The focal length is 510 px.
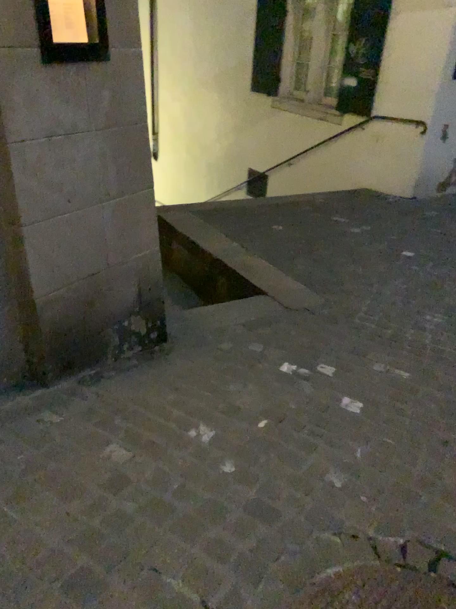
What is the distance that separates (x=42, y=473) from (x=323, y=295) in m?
2.33

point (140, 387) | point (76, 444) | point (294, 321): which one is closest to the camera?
point (76, 444)

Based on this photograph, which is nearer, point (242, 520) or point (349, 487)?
point (242, 520)

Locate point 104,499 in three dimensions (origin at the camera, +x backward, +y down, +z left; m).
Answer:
(-1.65, 0.66, 0.40)

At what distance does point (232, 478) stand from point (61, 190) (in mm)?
1281

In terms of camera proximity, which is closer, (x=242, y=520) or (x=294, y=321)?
(x=242, y=520)

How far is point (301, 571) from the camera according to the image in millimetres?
1521

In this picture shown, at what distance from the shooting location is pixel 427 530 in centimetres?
173

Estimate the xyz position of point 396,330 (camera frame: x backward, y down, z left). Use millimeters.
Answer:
(-3117, 201, -1041)

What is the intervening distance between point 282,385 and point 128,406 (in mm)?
773

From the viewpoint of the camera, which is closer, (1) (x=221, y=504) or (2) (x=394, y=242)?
(1) (x=221, y=504)

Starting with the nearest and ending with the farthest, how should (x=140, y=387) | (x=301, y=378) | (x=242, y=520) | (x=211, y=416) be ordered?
(x=242, y=520), (x=211, y=416), (x=140, y=387), (x=301, y=378)

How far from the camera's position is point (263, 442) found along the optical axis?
6.78ft

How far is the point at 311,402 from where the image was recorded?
2.39 meters

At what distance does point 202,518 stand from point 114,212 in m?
1.36

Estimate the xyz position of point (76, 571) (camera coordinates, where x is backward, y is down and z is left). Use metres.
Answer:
(-1.41, 0.76, 0.42)

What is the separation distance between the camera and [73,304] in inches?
87.3

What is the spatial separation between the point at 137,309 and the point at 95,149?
849 mm

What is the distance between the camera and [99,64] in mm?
2016

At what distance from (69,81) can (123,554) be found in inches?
65.0

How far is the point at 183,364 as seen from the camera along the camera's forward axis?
263 cm

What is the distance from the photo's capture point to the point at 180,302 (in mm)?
4324

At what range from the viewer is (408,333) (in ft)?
10.2
